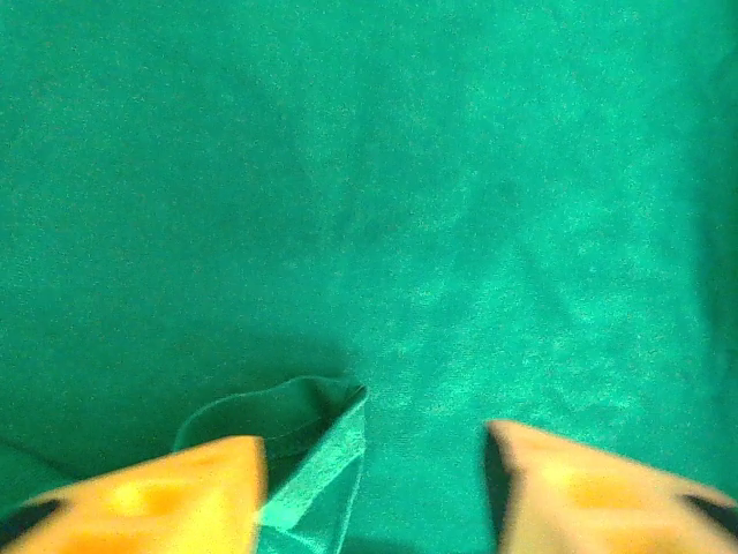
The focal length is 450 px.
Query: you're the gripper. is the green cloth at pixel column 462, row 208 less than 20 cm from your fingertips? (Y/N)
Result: Y
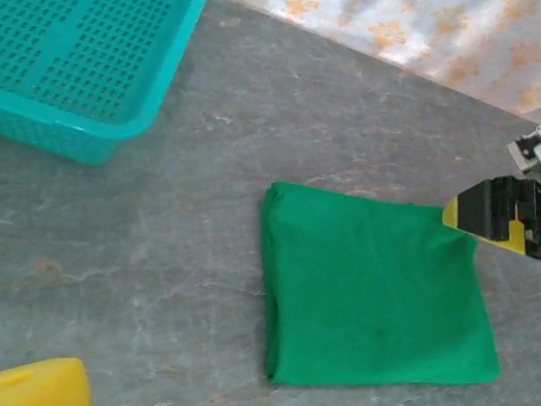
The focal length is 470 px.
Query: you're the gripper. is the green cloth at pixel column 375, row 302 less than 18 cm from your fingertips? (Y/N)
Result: N
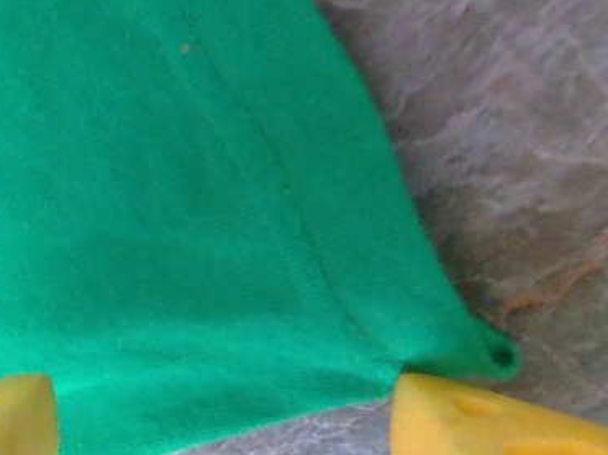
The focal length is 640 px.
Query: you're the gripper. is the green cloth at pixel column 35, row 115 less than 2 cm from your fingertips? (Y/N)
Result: N
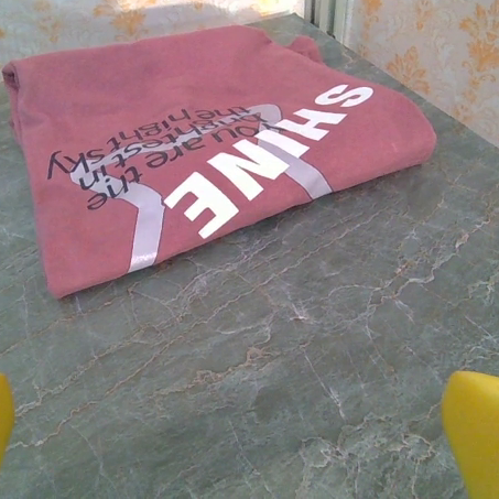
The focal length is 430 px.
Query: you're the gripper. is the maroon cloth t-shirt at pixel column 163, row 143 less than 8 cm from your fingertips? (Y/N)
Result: N
